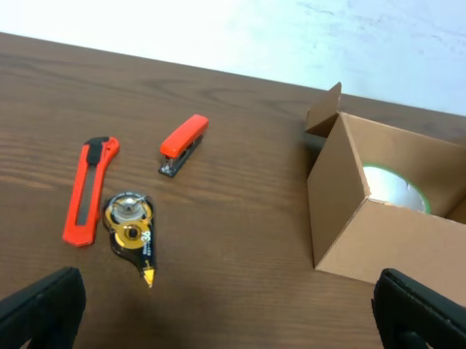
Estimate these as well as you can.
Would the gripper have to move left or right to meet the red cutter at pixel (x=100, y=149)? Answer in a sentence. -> The red cutter at pixel (x=100, y=149) lies to the gripper's left.
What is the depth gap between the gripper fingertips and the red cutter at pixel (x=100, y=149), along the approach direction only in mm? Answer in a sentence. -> The remaining forward travel before the fingers are even with the red cutter at pixel (x=100, y=149) is 249 millimetres.
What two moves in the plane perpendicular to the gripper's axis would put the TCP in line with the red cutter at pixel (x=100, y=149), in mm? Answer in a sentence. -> The in-plane displacement from the gripper axis to the red cutter at pixel (x=100, y=149) amounts to 137 millimetres left and 53 millimetres down.
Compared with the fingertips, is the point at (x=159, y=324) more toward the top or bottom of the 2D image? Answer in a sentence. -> The point at (x=159, y=324) is nearer the bottom of the 2D image than the fingertips.
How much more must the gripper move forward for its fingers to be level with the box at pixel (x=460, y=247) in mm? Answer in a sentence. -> The fingertips would draw level with the box after a forward move of 124 millimetres.
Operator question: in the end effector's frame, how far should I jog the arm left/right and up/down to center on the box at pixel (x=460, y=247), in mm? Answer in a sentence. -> In the gripper frame, pointing the fingers straight at the box at pixel (x=460, y=247) calls for a shift of 183 millimetres right and 86 millimetres down.
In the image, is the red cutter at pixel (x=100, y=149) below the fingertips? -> No.
